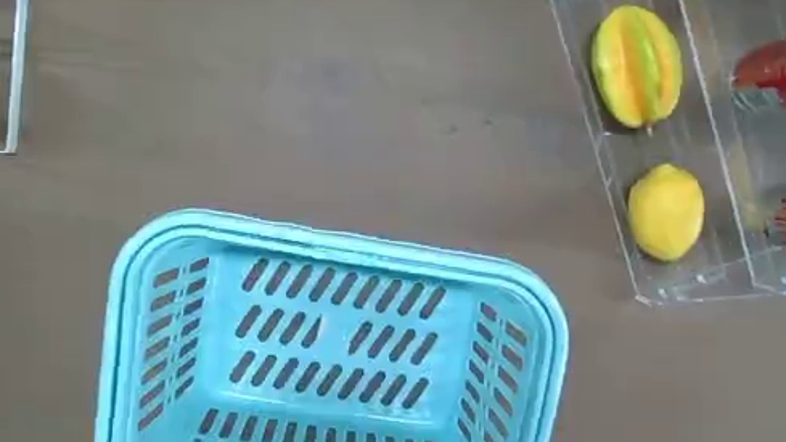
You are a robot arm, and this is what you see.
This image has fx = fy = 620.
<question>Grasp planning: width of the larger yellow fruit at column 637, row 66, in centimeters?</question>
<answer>7.1 centimeters</answer>
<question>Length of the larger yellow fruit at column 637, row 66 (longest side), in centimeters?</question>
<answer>10.3 centimeters</answer>
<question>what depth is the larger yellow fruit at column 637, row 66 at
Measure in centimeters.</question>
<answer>52.3 centimeters</answer>
